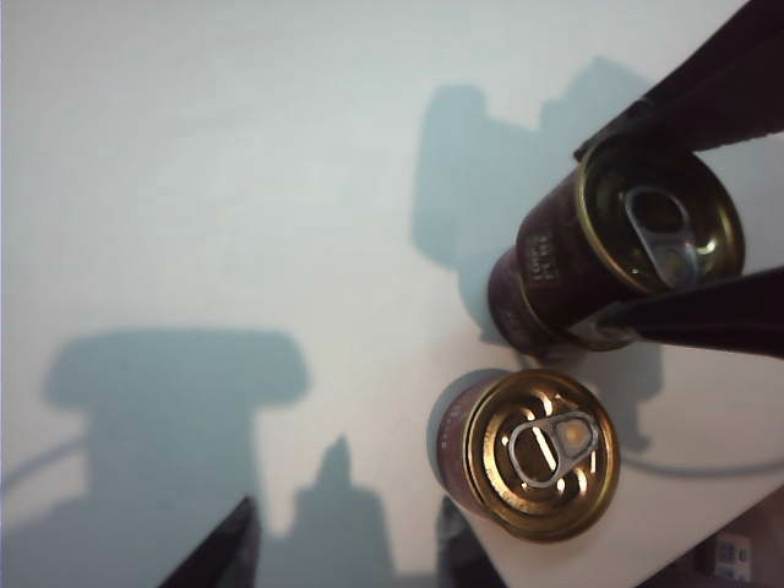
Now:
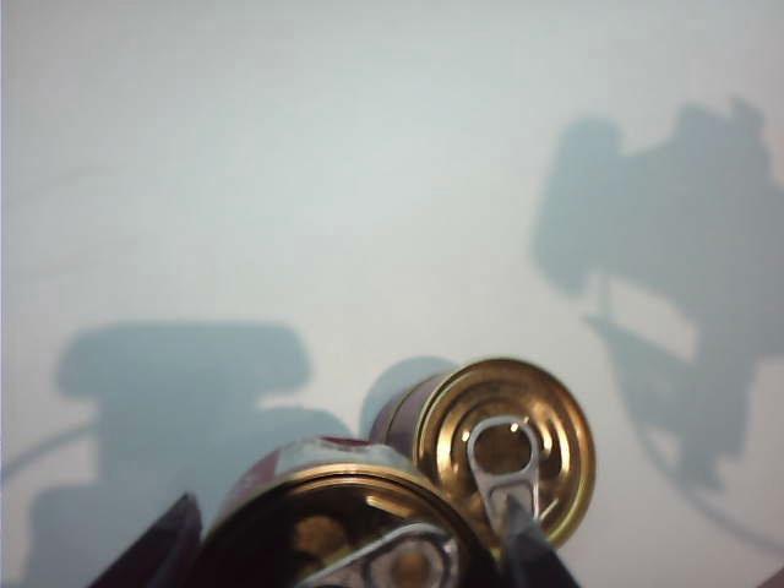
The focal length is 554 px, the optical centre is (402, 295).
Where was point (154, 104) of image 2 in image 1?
out of view
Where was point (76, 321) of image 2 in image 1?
[230, 171]
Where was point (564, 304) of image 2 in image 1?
hidden
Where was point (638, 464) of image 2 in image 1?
hidden
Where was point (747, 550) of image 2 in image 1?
out of view
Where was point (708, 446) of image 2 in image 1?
out of view
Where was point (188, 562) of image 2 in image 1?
on the gripper
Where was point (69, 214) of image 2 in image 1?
[216, 76]
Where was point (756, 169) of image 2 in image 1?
out of view
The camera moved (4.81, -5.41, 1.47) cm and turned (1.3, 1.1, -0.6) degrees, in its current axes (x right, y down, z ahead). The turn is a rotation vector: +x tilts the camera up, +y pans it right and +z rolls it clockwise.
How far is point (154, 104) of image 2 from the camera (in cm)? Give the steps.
Match in image 1: out of view, so can't triangulate
Depth ~ 23.3 cm
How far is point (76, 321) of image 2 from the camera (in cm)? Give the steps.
Match in image 1: (230, 171)
Lens distortion: small
With the camera's turn undone = (230, 171) rotated by (-1.3, -1.1, 0.6) degrees = (220, 182)
Shift in x = 220 - 76 = 144 px
Pixels from centre = 220 - 402 = -182 px
Depth = (focal length * move right - pixels from centre * move ahead) / shift = (554 * 4.81 - (-182) * 1.47) / 144 = (2664.74 - (-267.54)) / 144 = 2932.28 / 144 = 20.4 cm
